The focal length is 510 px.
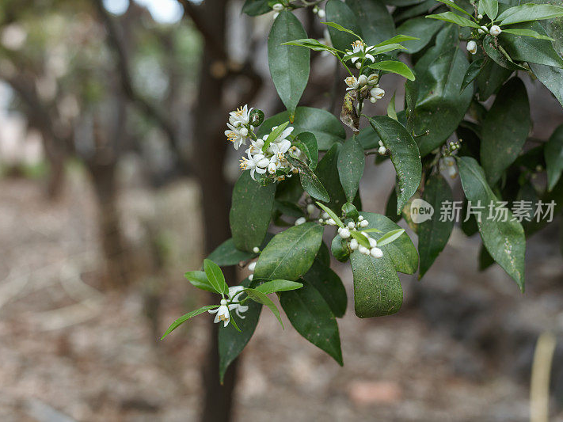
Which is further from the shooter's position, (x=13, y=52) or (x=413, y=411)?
(x=13, y=52)

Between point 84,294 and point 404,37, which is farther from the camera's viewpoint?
point 84,294

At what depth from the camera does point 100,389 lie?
1.87m

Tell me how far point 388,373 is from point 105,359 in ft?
3.84

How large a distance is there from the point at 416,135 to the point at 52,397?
183cm

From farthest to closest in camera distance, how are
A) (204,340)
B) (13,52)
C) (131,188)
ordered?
(131,188) → (13,52) → (204,340)

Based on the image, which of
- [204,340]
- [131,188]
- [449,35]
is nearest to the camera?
[449,35]

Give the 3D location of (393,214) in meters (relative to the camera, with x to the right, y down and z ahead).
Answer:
(0.11, 0.00, 0.51)

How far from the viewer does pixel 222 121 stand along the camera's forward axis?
1169mm

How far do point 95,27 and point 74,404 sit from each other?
2.38 meters

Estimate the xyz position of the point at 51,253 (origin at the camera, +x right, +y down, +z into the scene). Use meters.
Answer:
(-1.61, 0.30, 3.49)

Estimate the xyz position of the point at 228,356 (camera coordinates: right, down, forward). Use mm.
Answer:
(-50, 137, 474)

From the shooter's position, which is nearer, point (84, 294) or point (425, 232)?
point (425, 232)

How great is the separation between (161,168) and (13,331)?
371 centimetres

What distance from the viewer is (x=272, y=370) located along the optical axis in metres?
2.08

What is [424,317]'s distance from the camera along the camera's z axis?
2.44 m

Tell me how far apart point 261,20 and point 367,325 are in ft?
7.52

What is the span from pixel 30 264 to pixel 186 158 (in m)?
1.82

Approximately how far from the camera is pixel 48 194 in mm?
5150

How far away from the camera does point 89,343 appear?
2247 millimetres

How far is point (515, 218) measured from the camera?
1.47ft

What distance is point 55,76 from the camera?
4166 millimetres

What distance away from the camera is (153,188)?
406cm
